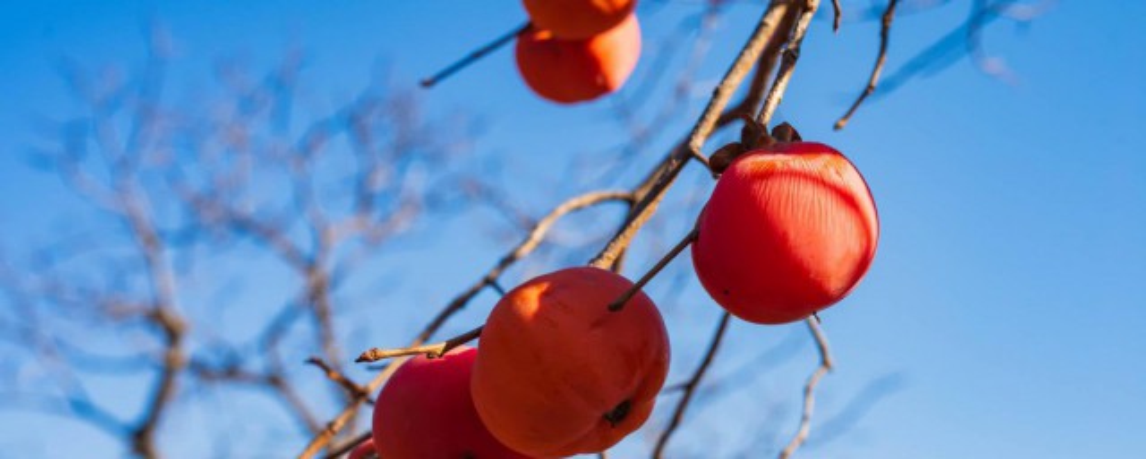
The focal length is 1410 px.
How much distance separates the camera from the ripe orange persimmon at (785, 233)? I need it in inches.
roughly 18.2 in
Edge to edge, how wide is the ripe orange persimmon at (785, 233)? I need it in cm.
roughly 6.3 cm
